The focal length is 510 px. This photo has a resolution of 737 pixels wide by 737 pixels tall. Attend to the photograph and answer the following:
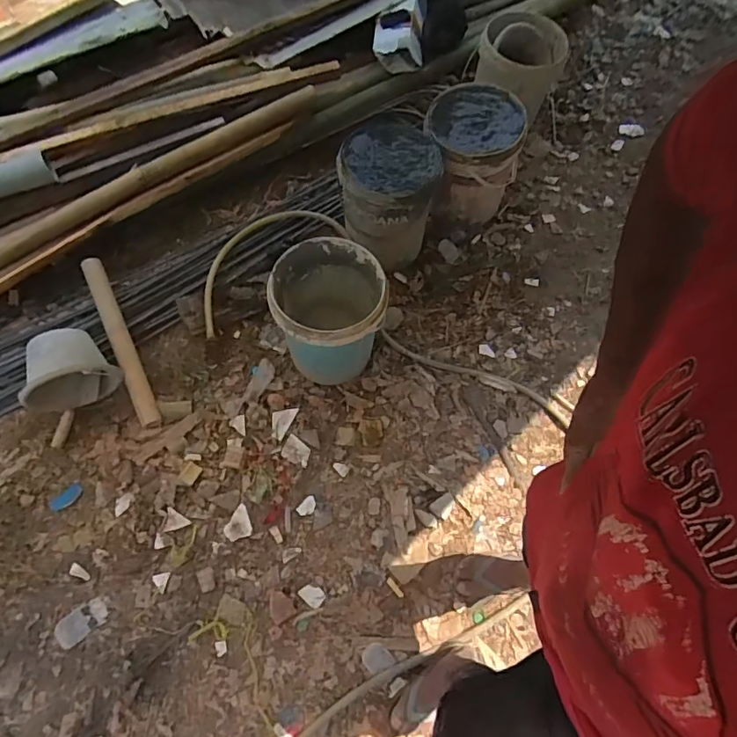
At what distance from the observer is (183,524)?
1465 millimetres

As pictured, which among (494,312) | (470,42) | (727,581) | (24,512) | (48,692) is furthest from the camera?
(470,42)

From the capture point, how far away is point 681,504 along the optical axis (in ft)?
0.981

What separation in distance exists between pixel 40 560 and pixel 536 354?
5.304 ft

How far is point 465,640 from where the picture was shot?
52.90 inches

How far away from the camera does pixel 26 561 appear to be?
1412mm

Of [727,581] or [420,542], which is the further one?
[420,542]

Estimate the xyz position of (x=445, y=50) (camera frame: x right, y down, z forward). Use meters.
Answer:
(0.299, -1.236, 1.969)

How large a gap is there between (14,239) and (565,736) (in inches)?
77.50

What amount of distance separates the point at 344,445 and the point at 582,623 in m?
1.184

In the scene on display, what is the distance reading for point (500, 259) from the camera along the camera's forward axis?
72.59 inches

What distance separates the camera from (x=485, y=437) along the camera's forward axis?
1.574 meters

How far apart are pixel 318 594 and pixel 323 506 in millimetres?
238

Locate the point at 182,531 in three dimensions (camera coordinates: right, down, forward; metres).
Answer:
(-0.536, 0.470, 1.458)

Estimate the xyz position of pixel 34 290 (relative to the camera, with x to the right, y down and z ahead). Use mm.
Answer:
(-1188, -277, 1803)

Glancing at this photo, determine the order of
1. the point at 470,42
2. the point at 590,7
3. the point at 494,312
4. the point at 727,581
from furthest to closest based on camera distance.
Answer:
the point at 590,7 > the point at 470,42 > the point at 494,312 > the point at 727,581

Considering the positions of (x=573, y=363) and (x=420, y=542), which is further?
(x=573, y=363)

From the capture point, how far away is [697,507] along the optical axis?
0.939 ft

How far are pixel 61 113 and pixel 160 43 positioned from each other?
19.75 inches

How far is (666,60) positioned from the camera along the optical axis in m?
2.236

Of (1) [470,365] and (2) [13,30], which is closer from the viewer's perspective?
(1) [470,365]

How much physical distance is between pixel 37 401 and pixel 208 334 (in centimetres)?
52.4

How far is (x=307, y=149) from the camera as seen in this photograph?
6.391 feet
